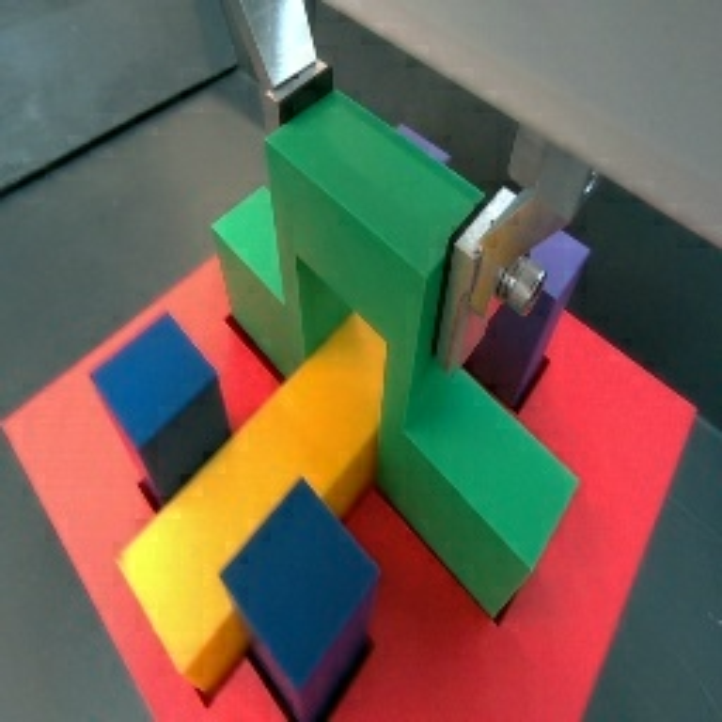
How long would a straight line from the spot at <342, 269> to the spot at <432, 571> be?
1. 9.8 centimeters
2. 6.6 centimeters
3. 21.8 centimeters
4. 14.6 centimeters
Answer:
1
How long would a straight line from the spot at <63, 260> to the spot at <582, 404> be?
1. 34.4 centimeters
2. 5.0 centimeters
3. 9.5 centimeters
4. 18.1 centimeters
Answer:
1
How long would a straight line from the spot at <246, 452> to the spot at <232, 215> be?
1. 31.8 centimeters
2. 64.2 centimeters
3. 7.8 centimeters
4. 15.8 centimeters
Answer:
3
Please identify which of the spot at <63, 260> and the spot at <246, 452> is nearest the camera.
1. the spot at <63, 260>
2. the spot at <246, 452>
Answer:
2
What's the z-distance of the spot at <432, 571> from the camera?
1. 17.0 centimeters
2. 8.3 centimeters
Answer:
1
